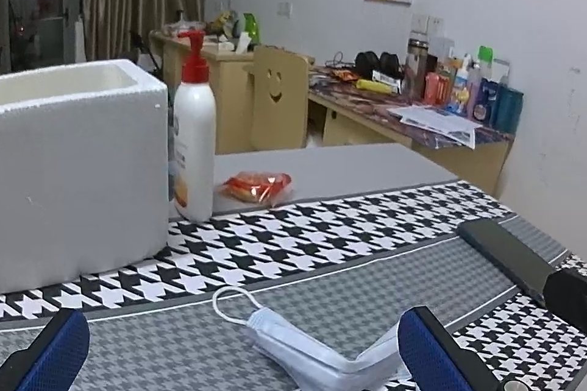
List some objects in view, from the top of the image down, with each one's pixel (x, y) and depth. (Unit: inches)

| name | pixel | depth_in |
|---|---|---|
| black headphones | [366, 63] | 51.7 |
| yellow wooden chair | [281, 76] | 47.0 |
| white pump bottle | [194, 106] | 13.7 |
| white paper sheet | [461, 130] | 34.7 |
| red snack package | [261, 188] | 17.4 |

